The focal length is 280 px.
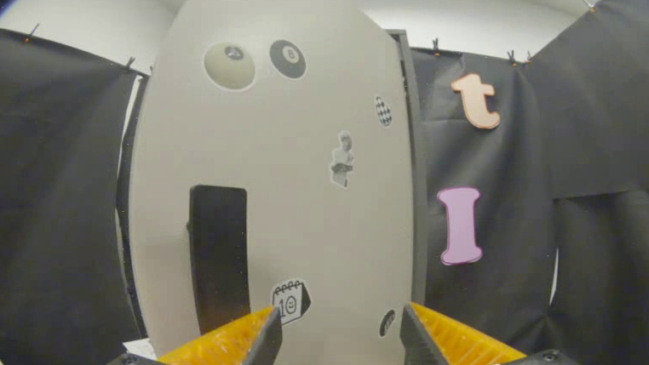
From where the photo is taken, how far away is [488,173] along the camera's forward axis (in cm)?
84.4

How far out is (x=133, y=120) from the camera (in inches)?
41.93

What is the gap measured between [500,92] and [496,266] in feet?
2.462

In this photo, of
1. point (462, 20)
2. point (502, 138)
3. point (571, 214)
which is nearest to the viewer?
point (571, 214)

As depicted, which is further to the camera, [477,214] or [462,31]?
[462,31]

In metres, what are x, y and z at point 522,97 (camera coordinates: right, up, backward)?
(0.772, 0.413, -0.853)

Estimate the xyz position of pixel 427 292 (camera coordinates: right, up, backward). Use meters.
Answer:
(0.348, -0.415, -0.820)

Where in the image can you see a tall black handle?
[218,258]

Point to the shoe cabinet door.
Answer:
[290,173]

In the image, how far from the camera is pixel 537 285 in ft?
2.381

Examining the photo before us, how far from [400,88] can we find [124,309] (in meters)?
1.306

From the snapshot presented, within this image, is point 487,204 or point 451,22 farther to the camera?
point 451,22

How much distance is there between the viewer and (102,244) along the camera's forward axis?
0.832 meters

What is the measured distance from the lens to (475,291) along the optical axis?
2.579ft

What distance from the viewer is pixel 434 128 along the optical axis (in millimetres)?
908

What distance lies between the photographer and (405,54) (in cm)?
42.0

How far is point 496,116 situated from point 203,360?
110.6 centimetres

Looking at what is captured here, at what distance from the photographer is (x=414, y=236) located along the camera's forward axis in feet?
1.236

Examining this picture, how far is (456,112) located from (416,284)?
78.7cm
